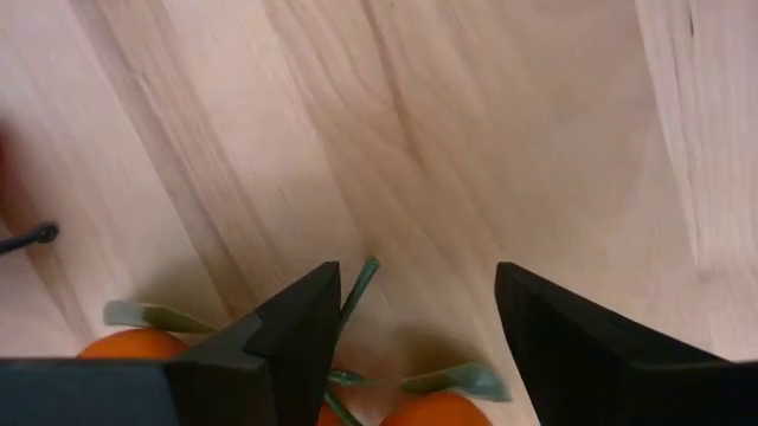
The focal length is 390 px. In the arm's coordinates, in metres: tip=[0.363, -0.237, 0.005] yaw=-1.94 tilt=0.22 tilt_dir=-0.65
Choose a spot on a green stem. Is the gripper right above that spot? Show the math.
Green stem: at (352, 295)
Going straight down, the gripper lands at: (414, 277)
Gap right in the picture ~ -0.018 m
Gap up in the picture ~ -0.005 m
Picture right, in the arm's axes = (cos(yaw), sin(yaw)) = (cos(-1.94), sin(-1.94)) = (-0.361, -0.933)
Picture up, in the arm's axes = (-sin(yaw), cos(yaw)) = (0.933, -0.361)
Move = gap right * picture right + gap up * picture up = -0.018 * (-0.361, -0.933) + (-0.005) * (0.933, -0.361) = (0.002, 0.019) m
Goal = tip + move = (0.363, -0.237) + (0.002, 0.019) = (0.365, -0.218) m
Distance to move = sqrt(0.002**2 + 0.019**2) = 0.019 m
Lined up (within 0.02 m)? 0.019 < 0.02, so yes
